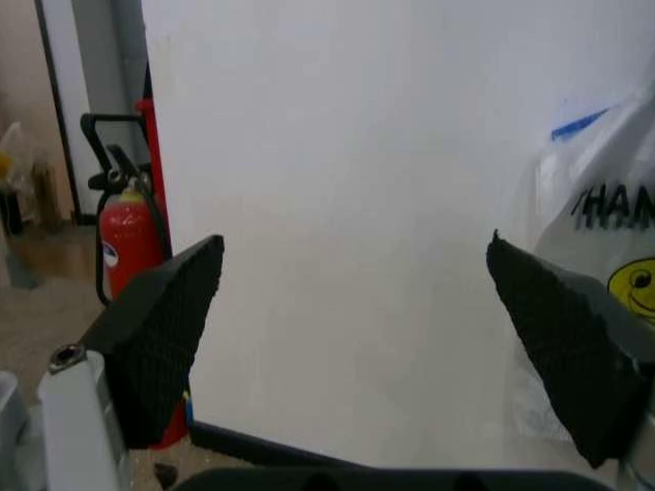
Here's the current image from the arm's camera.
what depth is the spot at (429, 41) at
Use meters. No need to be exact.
~0.46 meters.

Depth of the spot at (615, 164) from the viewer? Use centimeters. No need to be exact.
~41 centimeters.

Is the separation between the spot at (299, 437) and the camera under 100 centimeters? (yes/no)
Yes.

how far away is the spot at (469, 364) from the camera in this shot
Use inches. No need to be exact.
~21 inches.

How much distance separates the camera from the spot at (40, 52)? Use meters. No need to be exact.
~2.46 meters.

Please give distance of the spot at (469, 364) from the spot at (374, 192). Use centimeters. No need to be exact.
~26 centimeters.

